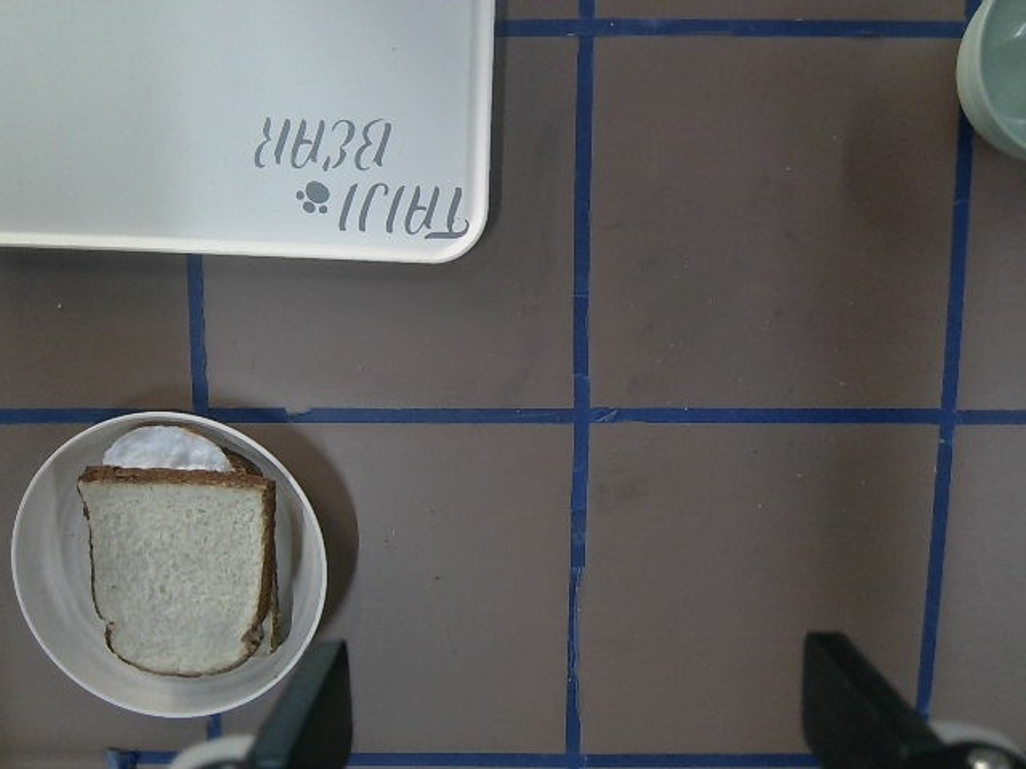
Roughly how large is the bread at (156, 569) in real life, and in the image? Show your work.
Real size ≈ 10.9 cm
Opposite edges: (92, 573), (275, 564)
Size in pixels = √((275 − 92)² + (573 − 564)²) = 183 px
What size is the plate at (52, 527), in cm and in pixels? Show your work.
Real size ≈ 19.9 cm
Opposite edges: (13, 564), (326, 564)
Size in pixels = 326 − 13 = 313 px
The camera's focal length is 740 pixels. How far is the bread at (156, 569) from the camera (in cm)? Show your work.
Distance = focal length × real size / size in pixels = 740 × 10.9 / 183 = 44.1 cm
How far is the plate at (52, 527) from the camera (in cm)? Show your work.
Distance = focal length × real size / size in pixels = 740 × 19.9 / 313 = 47.0 cm
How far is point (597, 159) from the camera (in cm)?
46.3
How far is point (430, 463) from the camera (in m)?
0.486
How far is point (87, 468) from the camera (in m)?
0.439
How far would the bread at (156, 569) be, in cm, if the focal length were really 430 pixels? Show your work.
Distance = focal length × real size / size in pixels = 430 × 10.9 / 183 = 25.6 cm
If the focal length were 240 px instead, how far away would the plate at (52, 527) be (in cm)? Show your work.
Distance = focal length × real size / size in pixels = 240 × 19.9 / 313 = 15.3 cm
